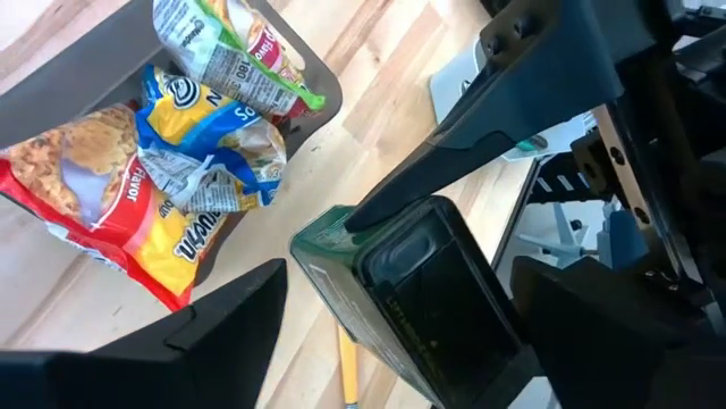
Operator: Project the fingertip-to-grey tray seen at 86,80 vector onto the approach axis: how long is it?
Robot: About 5.5 inches
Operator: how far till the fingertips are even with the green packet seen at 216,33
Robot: About 5.0 inches
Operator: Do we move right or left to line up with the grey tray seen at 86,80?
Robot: Left
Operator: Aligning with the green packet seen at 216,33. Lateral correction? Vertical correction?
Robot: 3.7 inches to the left, 3.0 inches up
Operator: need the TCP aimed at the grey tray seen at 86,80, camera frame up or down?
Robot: Up
